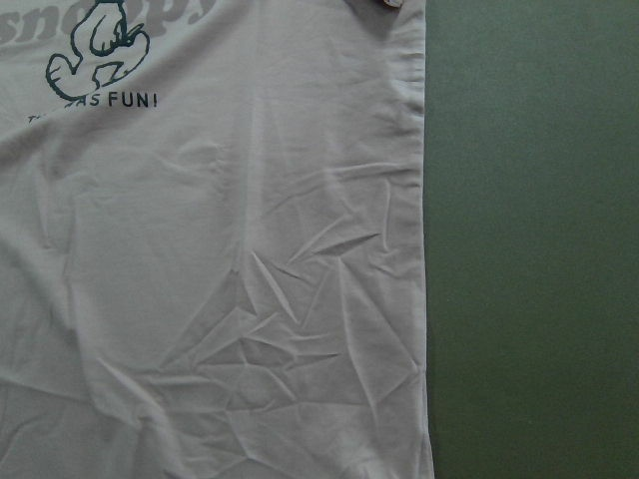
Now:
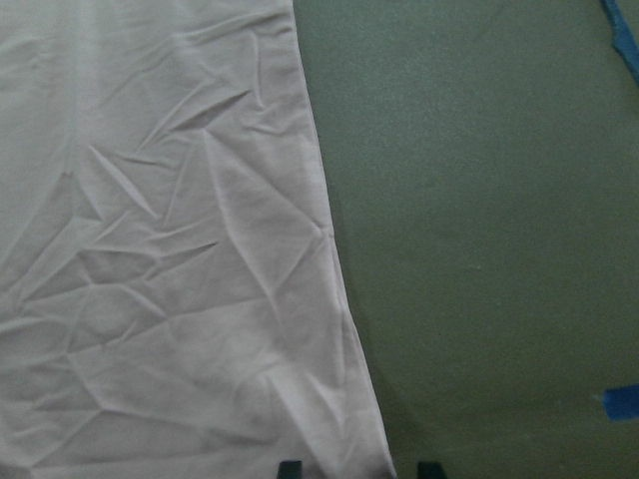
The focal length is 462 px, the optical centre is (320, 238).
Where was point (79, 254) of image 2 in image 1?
[239, 340]
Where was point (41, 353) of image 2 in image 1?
[208, 406]
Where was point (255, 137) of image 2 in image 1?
[377, 274]
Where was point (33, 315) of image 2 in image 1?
[204, 377]
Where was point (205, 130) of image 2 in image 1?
[340, 258]
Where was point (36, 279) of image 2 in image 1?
[207, 350]
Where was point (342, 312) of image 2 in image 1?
[423, 434]
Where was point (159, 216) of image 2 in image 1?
[298, 322]
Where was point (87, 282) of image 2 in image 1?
[243, 361]
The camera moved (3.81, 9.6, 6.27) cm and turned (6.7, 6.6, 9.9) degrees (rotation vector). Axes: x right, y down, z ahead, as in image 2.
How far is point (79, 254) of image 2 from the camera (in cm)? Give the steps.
Same point in image 1: (239, 340)
Lens distortion: small
With the camera's turn undone = (239, 340) rotated by (-6.7, -6.6, -9.9) degrees = (204, 420)
Parallax in y = 420 − 254 = 166 px
Pixels from centre = 420 − 238 = 182 px
Depth = (focal length × move down − pixels from centre × move ahead) ÷ parallax = (462 × 9.6 − 182 × 6.27) ÷ 166 = (4435.2 − 1141.14) ÷ 166 = 3294.06 ÷ 166 = 19.8 cm
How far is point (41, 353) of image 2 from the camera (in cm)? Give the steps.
Same point in image 1: (208, 406)
Lens distortion: small
With the camera's turn undone = (208, 406) rotated by (-6.7, -6.6, -9.9) degrees = (181, 500)
Parallax in y = 500 − 353 = 147 px
Pixels from centre = 500 − 238 = 262 px
Depth = (focal length × move down − pixels from centre × move ahead) ÷ parallax = (462 × 9.6 − 262 × 6.27) ÷ 147 = (4435.2 − 1642.74) ÷ 147 = 2792.46 ÷ 147 = 19.0 cm
